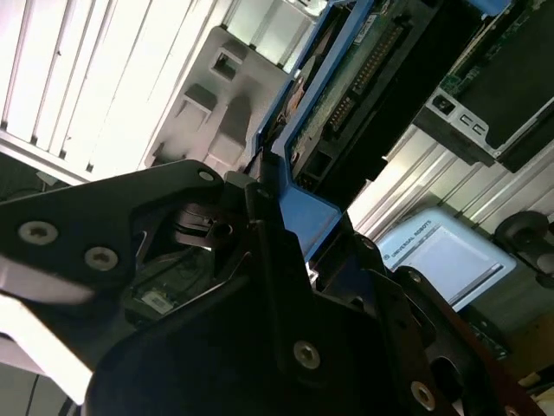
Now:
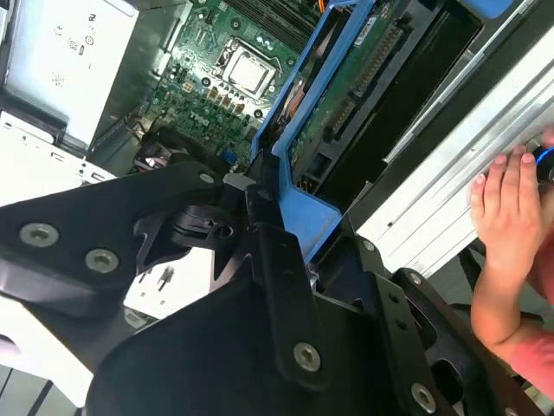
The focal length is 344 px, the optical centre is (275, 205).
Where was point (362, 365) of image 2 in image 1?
on the gripper
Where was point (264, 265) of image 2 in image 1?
on the gripper
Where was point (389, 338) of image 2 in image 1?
on the gripper
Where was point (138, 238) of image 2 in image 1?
on the gripper
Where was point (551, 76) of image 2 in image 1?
out of view
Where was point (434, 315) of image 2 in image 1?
on the gripper
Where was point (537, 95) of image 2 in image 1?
out of view
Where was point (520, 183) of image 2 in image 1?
out of view
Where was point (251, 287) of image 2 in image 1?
on the gripper
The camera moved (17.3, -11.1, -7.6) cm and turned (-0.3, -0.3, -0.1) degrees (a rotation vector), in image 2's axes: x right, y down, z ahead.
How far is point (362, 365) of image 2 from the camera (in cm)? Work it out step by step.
Same point in image 1: it moves with the camera, so can't triangulate
Depth ≈ 7.8 cm
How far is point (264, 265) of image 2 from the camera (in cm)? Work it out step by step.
Same point in image 1: it moves with the camera, so can't triangulate
Depth ≈ 8.3 cm
